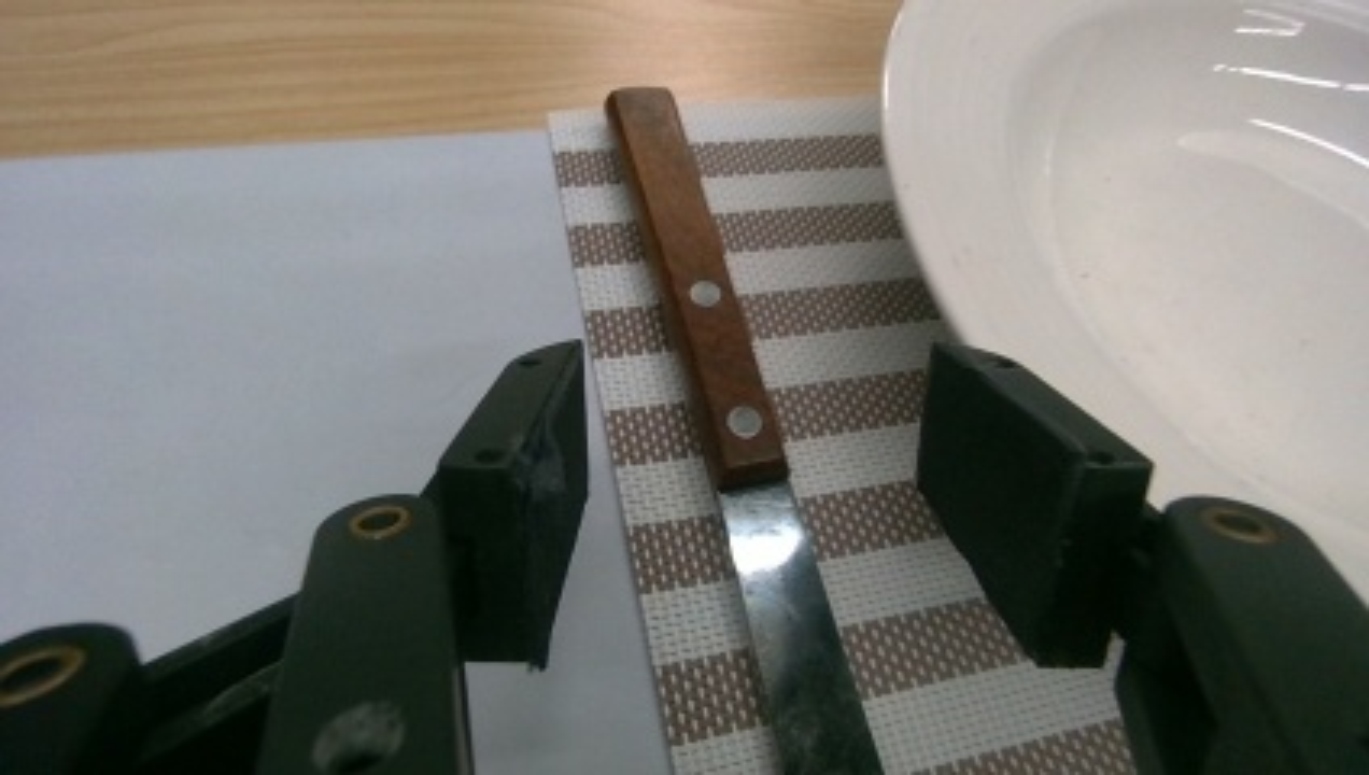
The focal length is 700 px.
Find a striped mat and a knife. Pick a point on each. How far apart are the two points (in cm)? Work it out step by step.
Striped mat: pixel (841, 259), depth ≈ 15.5 cm
Knife: pixel (711, 347), depth ≈ 12.8 cm
Gap across the image ≈ 3.6 cm
Depth gap = 15.5 - 12.8 = 2.7 cm
Distance = √(gap across the image² + depth gap²) = √(3.6² + 2.7²) = 4.5 cm
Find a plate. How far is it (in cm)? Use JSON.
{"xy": [1131, 243], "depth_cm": 15.7}
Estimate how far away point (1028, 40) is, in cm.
15.5
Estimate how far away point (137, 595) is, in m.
0.107
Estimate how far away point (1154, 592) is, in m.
0.066
